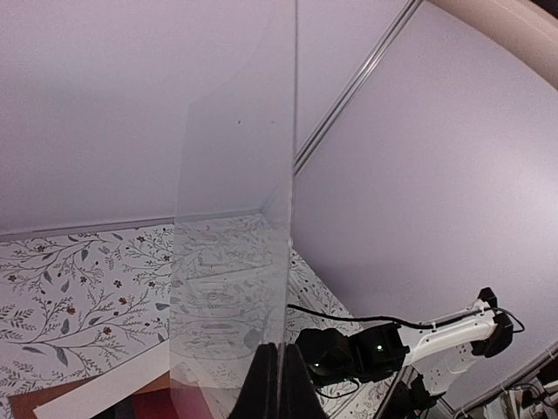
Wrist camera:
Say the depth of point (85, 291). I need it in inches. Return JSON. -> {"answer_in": 18.0}
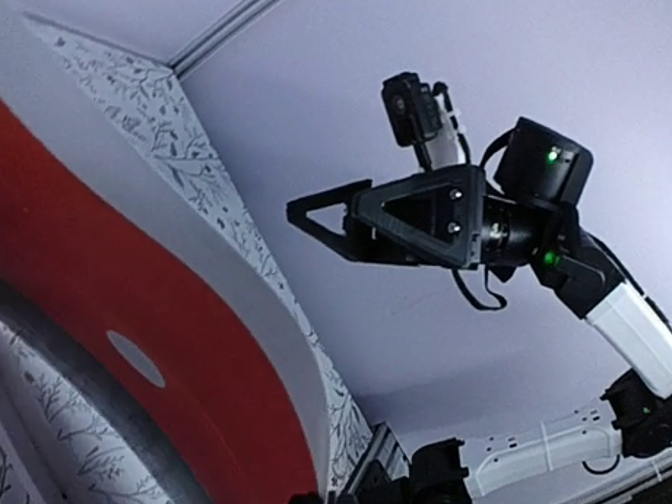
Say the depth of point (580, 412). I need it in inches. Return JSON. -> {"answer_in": 20.5}
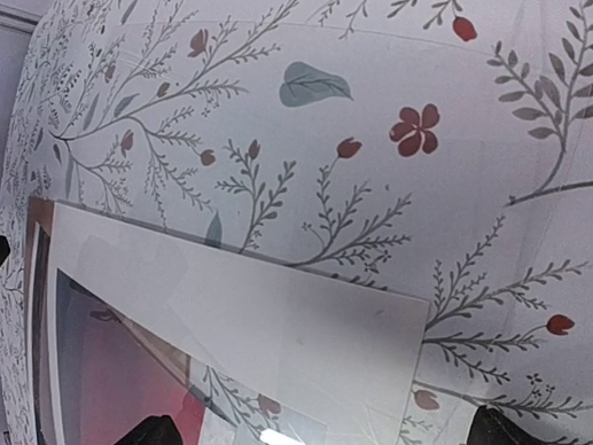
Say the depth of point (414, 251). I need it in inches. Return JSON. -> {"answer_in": 4.3}
